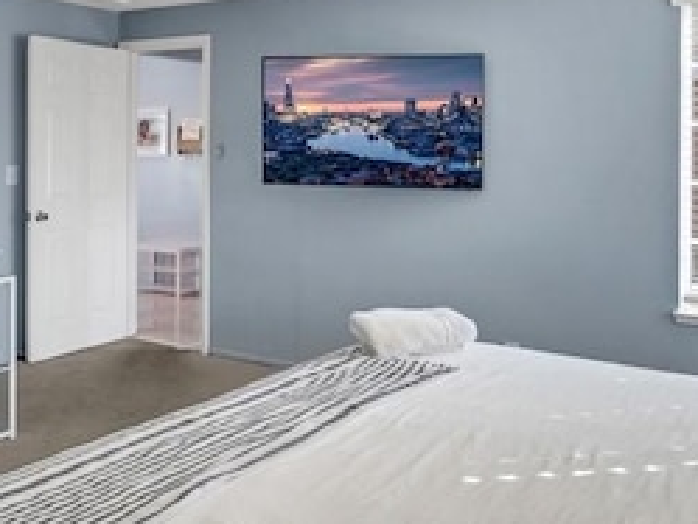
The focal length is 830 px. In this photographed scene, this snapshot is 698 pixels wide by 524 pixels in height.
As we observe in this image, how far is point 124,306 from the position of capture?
6.25 meters

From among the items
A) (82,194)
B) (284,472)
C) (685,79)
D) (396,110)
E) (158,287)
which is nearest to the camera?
(284,472)

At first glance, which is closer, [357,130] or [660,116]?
[660,116]

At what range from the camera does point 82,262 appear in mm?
5865

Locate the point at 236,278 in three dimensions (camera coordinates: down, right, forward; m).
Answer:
(0.08, -0.73, 5.62)

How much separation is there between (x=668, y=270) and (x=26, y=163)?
4013 mm

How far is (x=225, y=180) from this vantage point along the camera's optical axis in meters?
5.60

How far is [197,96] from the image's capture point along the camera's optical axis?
8.62 metres

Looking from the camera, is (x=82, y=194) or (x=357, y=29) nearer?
(x=357, y=29)

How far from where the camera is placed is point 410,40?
15.4 ft

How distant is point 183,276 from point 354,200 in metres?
3.68

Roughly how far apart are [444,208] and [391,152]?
0.45m

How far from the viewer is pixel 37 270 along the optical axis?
5.58 m

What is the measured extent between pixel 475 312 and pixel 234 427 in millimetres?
2572

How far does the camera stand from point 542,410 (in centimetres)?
240

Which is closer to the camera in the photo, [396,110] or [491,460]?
[491,460]

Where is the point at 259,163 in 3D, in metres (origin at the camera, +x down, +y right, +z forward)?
(-0.67, -0.57, 5.42)

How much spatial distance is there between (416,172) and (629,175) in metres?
1.22

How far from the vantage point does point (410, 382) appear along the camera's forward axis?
268 centimetres

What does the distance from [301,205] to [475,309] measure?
1347 millimetres

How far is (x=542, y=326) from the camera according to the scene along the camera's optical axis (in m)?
4.38

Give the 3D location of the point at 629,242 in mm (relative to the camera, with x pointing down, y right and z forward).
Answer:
(-111, 1406, 4056)

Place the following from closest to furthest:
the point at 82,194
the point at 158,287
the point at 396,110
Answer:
the point at 396,110 → the point at 82,194 → the point at 158,287
